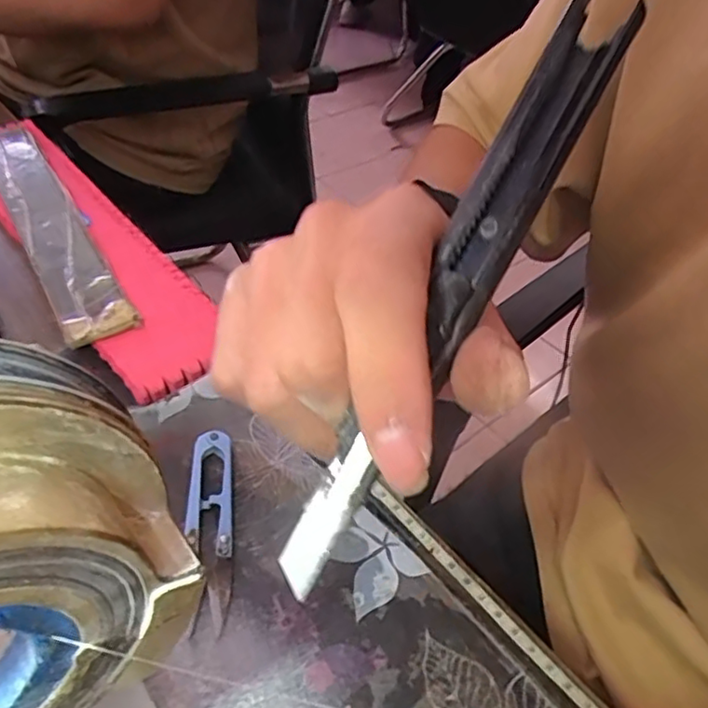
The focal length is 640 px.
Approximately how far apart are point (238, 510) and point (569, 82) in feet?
0.810

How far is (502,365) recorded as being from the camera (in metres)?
0.130

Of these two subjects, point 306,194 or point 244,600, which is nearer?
point 244,600

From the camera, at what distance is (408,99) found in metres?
1.914

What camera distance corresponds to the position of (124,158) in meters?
0.748

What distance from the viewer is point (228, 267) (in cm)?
147.3

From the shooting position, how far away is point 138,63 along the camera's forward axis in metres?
0.729

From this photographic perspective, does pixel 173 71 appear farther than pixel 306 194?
No

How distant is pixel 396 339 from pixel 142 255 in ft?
1.130

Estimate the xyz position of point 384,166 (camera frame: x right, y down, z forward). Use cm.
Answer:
(9.0, -55.7, 187.4)

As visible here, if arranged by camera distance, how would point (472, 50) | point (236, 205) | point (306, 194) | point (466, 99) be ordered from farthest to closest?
point (472, 50)
point (306, 194)
point (236, 205)
point (466, 99)

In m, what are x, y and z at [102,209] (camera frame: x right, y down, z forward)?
(-0.185, -0.106, 0.464)

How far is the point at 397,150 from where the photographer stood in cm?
191.8

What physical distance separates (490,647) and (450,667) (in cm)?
2.1

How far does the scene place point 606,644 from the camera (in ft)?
1.291

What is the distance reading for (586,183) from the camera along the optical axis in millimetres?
344

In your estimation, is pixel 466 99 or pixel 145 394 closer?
pixel 145 394

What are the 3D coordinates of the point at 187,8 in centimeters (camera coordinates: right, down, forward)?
(-18.4, -38.1, 69.4)

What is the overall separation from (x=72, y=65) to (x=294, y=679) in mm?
670

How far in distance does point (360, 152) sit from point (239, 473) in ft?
5.423

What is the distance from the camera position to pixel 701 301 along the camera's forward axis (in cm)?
27.4

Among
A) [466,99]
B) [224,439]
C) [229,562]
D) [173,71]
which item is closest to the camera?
[229,562]

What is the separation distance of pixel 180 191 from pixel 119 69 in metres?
0.167
